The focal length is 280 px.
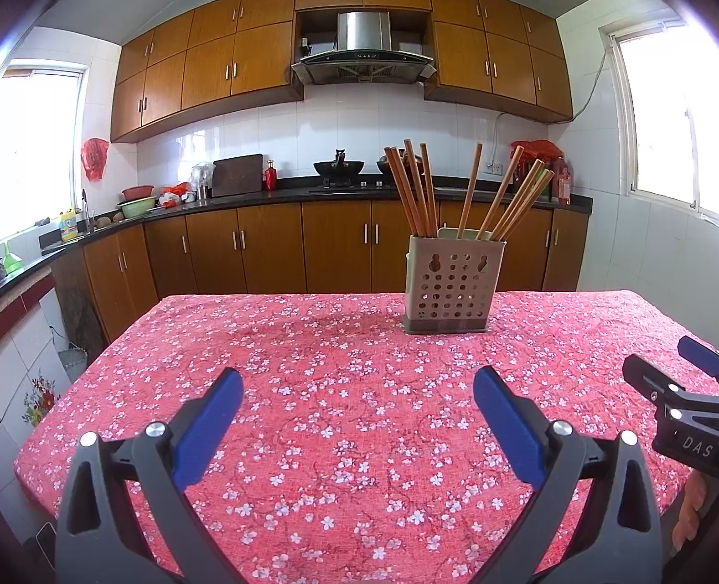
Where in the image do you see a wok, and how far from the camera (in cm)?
(338, 167), 152.4 cm

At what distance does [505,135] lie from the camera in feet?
5.787

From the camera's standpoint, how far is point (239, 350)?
35.5 cm

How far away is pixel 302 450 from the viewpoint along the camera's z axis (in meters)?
0.216

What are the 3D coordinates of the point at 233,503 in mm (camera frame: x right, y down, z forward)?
(-98, 165, 156)

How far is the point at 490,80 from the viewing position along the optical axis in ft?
4.255

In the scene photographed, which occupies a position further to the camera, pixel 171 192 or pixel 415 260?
pixel 171 192

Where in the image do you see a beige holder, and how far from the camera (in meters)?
[452, 287], 0.372 meters

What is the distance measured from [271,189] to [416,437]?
77.56 inches

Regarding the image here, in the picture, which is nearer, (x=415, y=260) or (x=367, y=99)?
(x=415, y=260)

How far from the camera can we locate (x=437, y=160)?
187.1 centimetres

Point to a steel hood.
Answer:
[364,46]

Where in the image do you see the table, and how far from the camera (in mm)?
(316, 452), 216 mm

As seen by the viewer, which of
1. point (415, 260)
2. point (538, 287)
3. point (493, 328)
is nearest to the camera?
point (415, 260)

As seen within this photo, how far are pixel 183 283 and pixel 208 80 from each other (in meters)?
1.420

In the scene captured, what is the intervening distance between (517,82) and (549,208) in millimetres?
927

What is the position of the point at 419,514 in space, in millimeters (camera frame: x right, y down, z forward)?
(44, 165, 156)

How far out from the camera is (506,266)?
1.596 m

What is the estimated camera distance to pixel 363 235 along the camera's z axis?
152.6 cm

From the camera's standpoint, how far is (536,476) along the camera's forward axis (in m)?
0.055

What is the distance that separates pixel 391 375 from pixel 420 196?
0.208 metres

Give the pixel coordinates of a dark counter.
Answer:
(252, 198)
